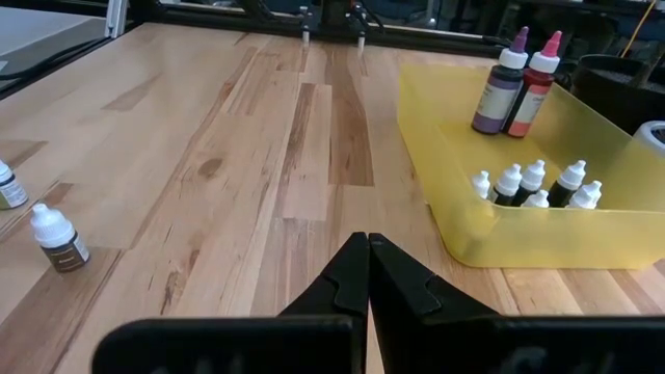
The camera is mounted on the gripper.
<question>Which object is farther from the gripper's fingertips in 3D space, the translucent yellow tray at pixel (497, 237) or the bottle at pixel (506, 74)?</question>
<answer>The bottle</answer>
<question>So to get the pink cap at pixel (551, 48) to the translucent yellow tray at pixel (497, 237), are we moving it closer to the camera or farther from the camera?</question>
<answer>Closer</answer>
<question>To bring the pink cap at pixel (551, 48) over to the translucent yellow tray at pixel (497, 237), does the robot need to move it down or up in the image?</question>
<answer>Down</answer>
